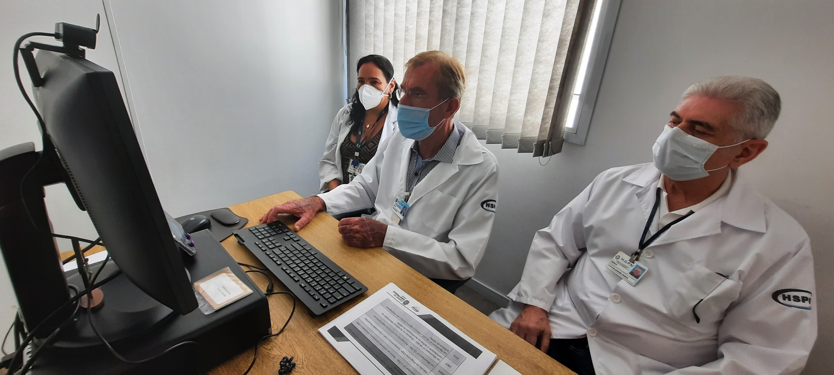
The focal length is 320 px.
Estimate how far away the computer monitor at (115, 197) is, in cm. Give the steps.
Opposite edges: (64, 54), (155, 300)
Actual size: about 34.6 cm
Apparent size = sqrt((155 - 64)^2 + (300 - 54)^2) = 262 px
Depth = focal length * actual size / apparent size = 320 * 34.6 / 262 = 42.3 cm
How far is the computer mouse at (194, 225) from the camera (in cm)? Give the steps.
Opposite edges: (182, 227), (209, 219)
Actual size: about 9.6 cm
Apparent size = sqrt((209 - 182)^2 + (227 - 219)^2) = 28 px
Depth = focal length * actual size / apparent size = 320 * 9.6 / 28 = 109.7 cm
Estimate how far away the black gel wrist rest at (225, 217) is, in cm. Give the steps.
Opposite edges: (215, 209), (236, 224)
Actual size: about 9.4 cm
Apparent size = sqrt((236 - 215)^2 + (224 - 209)^2) = 26 px
Depth = focal length * actual size / apparent size = 320 * 9.4 / 26 = 115.7 cm
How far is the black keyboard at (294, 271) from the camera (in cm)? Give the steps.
Opposite edges: (242, 228), (341, 303)
Actual size: about 36.0 cm
Apparent size = sqrt((341 - 242)^2 + (303 - 228)^2) = 124 px
Depth = focal length * actual size / apparent size = 320 * 36.0 / 124 = 92.9 cm
